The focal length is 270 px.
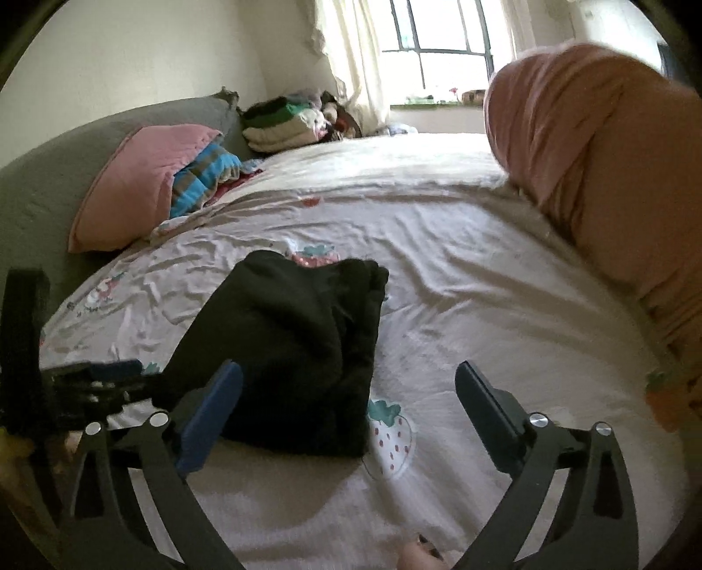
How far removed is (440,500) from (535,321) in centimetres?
20.1

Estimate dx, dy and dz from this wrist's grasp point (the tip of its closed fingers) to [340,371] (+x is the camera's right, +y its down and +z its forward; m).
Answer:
(-0.007, 0.021, 0.052)

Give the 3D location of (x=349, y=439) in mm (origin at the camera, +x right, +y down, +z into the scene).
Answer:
(0, 107, 169)

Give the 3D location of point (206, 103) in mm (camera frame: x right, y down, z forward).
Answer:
(-938, -1218, 1266)

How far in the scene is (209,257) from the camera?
49.2 centimetres

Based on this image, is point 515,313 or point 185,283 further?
point 185,283

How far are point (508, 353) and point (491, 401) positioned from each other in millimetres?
171

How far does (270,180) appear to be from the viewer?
95.8 cm

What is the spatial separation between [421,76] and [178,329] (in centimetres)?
344.5

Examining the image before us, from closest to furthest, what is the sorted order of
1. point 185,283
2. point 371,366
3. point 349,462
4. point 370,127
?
point 349,462
point 371,366
point 185,283
point 370,127

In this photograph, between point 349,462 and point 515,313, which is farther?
point 515,313

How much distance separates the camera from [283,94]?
2160mm

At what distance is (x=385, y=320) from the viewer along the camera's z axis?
0.942 ft

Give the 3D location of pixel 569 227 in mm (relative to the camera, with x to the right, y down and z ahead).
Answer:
(331, -91, 296)

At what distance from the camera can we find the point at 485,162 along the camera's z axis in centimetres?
77.0

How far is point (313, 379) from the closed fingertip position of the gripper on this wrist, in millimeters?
58

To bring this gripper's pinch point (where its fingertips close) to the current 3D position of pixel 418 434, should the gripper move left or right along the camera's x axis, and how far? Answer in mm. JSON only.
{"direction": "right", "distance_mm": 50}

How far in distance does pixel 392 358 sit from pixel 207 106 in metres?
1.864

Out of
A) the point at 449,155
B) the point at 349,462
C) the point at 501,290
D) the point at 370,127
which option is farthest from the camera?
the point at 370,127

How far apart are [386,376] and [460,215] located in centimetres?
35.0

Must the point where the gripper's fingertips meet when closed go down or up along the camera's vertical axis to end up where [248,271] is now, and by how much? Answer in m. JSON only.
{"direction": "up", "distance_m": 0.058}

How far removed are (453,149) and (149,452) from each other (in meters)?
1.249

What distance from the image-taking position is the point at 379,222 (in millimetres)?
468

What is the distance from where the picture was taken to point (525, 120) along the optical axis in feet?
0.929

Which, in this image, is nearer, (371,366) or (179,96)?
(371,366)

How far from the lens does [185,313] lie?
1.180ft

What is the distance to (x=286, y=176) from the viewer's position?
96.4 centimetres
